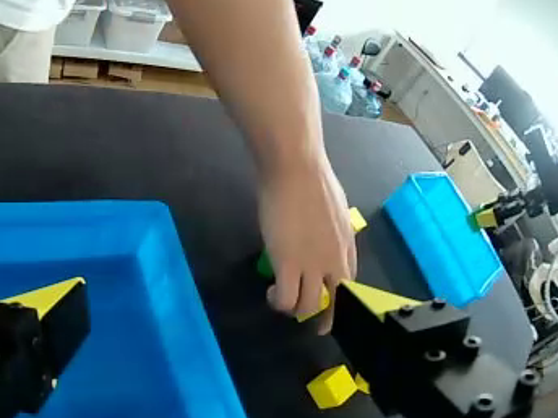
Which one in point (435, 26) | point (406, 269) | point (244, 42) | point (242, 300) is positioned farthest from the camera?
point (435, 26)

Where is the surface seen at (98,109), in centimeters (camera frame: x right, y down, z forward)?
(-21.0, -11.5, 34.6)

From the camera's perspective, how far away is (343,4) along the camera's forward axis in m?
2.291

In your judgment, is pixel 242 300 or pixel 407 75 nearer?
pixel 242 300

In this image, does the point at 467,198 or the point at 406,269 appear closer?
the point at 406,269

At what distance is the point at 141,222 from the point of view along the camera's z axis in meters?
0.242

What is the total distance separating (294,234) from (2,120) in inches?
12.27

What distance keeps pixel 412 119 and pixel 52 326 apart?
348.0 centimetres

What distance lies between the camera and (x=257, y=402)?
264 millimetres

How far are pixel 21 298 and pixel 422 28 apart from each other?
3565mm

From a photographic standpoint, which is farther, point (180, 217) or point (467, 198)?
point (467, 198)

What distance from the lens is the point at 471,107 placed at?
2095 millimetres

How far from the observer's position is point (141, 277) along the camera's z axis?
269 millimetres

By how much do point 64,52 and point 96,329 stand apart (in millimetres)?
1437

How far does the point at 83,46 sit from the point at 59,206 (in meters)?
1.407

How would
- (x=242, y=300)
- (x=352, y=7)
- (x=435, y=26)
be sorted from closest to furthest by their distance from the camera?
(x=242, y=300) < (x=352, y=7) < (x=435, y=26)

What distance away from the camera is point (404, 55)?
2.912m

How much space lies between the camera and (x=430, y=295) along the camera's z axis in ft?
1.614

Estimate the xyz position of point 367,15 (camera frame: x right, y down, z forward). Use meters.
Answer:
(0.812, -1.559, 2.462)

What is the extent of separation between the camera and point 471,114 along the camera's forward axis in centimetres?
209.8

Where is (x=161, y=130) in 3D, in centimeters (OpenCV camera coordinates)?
(-14.1, -9.4, 38.6)

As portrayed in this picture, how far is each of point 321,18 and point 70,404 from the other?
2.729 meters

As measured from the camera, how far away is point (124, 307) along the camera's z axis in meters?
0.249
